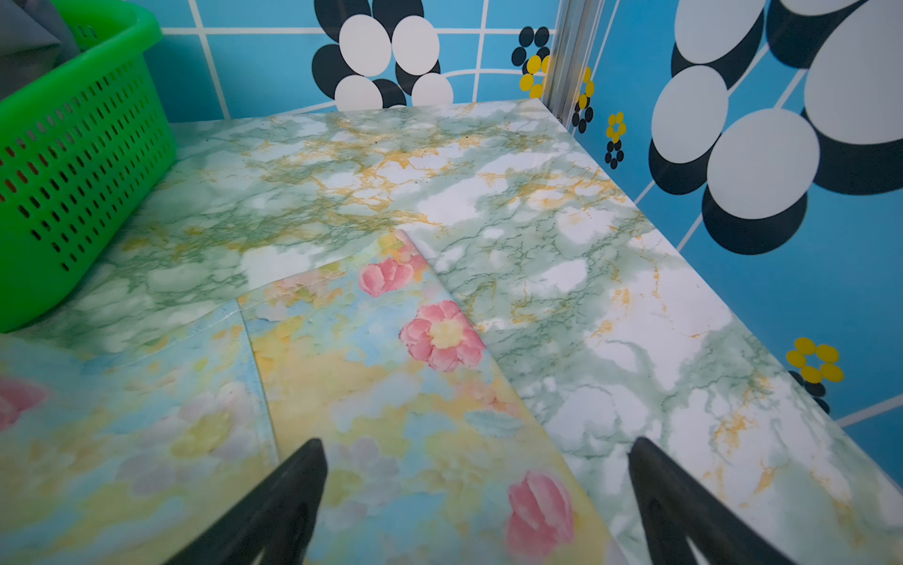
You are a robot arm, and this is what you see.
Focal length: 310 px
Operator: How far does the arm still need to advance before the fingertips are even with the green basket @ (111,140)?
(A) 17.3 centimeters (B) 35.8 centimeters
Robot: (A) 17.3 centimeters
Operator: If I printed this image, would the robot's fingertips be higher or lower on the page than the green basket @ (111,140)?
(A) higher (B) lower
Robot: (B) lower
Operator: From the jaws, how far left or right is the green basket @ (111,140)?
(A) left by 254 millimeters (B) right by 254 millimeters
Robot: (A) left by 254 millimeters
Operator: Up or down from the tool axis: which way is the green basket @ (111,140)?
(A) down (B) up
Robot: (B) up
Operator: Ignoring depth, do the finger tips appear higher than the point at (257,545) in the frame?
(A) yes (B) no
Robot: (A) yes
